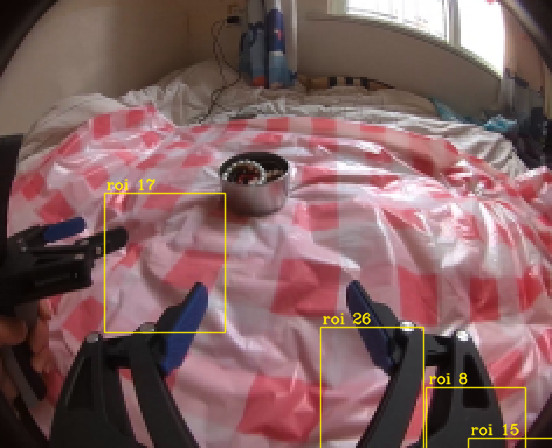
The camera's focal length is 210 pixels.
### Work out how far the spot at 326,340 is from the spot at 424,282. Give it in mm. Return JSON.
{"estimate_mm": 116}

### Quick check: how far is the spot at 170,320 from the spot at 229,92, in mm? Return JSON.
{"estimate_mm": 834}

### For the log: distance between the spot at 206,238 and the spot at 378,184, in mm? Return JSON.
{"estimate_mm": 272}

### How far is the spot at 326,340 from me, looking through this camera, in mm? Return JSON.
{"estimate_mm": 151}

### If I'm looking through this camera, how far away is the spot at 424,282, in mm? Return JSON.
{"estimate_mm": 171}

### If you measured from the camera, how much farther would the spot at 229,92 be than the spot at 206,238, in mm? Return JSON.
{"estimate_mm": 432}

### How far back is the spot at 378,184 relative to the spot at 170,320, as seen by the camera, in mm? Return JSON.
{"estimate_mm": 238}

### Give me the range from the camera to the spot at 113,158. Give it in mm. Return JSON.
{"estimate_mm": 326}

